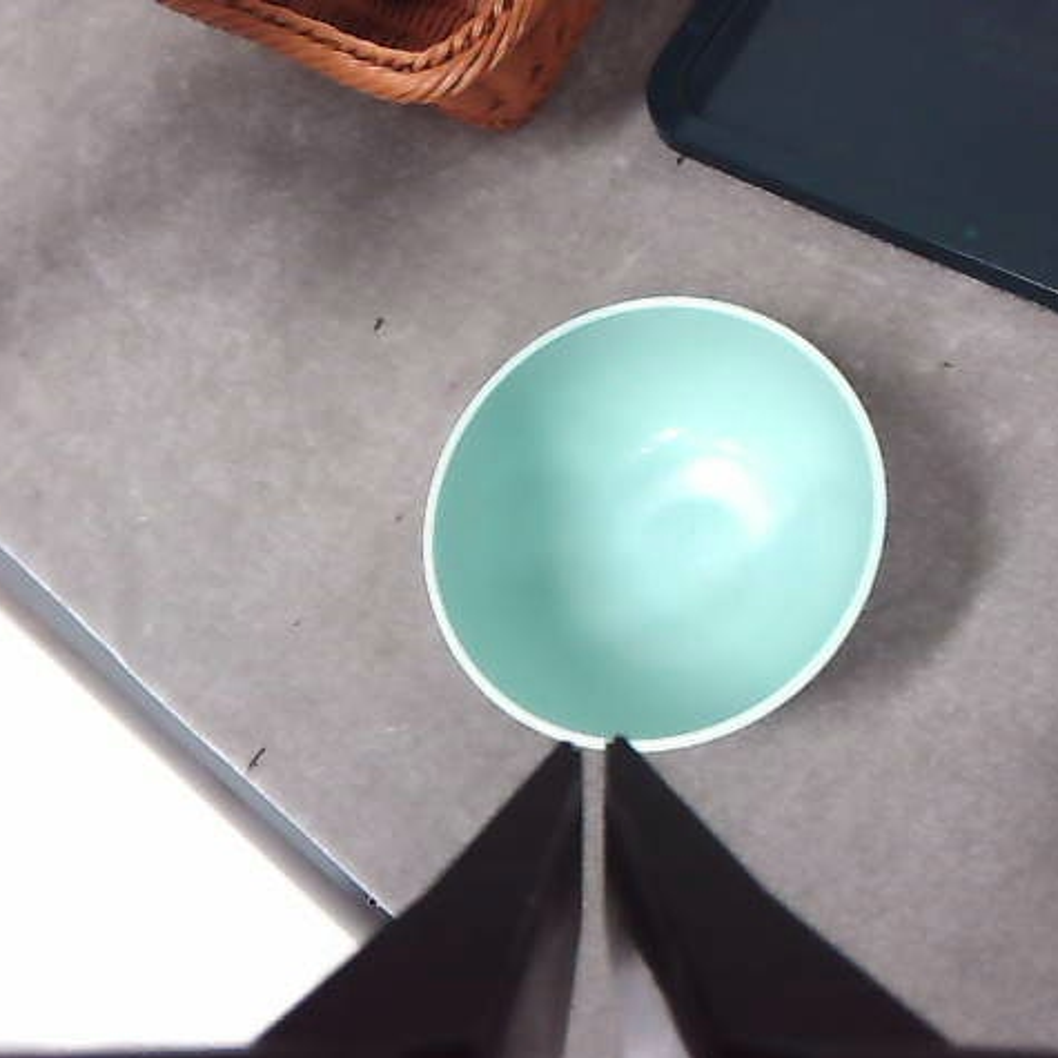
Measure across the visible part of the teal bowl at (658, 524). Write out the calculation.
Actual size ~ 11.4 cm
Edges: (426, 524), (885, 524)
Size in pixels = 885 - 426 = 459 px
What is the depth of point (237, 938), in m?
0.314
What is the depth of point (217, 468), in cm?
37.3
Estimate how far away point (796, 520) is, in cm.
28.1
